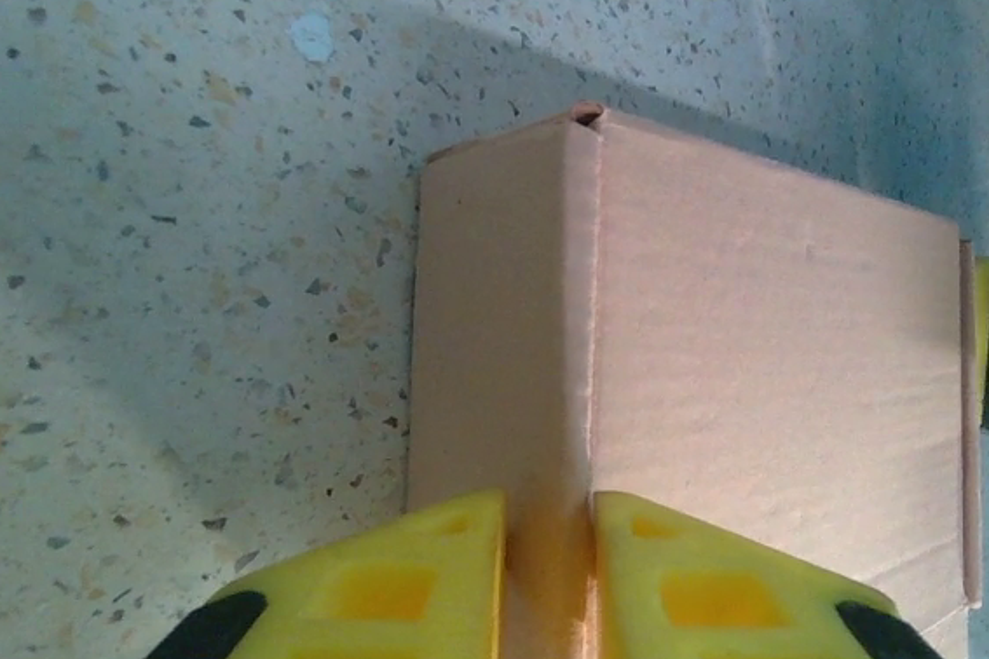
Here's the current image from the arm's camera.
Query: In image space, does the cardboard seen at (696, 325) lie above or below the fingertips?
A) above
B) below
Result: A
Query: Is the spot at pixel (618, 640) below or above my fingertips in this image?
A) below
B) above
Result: A
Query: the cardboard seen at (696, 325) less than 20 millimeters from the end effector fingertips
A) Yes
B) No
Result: B
